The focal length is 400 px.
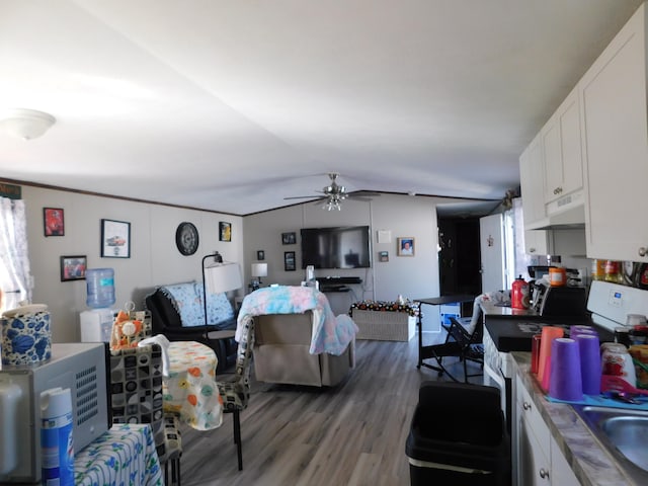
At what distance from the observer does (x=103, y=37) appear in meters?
1.71

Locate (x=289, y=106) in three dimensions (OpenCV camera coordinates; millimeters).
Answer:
(-232, -904, 2666)

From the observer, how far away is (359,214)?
7613 mm

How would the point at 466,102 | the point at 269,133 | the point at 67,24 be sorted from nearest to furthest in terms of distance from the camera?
the point at 67,24
the point at 466,102
the point at 269,133

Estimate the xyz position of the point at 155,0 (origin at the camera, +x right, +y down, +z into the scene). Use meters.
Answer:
(-0.60, -0.87, 1.44)

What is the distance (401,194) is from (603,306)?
17.4 ft

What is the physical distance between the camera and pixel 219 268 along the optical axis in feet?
13.3

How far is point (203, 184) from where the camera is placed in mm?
5090

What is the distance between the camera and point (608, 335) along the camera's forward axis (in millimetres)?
1992

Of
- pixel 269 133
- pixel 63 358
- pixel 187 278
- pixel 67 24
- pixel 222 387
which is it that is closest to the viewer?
pixel 63 358

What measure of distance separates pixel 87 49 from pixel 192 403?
1.90 meters

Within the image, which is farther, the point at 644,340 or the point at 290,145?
the point at 290,145

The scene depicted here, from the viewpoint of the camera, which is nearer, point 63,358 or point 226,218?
point 63,358

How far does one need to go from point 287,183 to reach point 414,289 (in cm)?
311

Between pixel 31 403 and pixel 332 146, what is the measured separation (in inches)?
129

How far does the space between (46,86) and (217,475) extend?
2.51m

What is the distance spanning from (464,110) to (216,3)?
1.48 metres

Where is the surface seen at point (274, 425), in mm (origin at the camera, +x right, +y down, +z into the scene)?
(-412, 1535, 3375)

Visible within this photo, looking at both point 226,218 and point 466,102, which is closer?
point 466,102

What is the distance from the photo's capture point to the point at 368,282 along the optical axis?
24.7 ft

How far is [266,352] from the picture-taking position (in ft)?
13.7

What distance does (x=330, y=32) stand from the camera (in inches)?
61.8

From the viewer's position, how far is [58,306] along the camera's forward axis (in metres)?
4.14
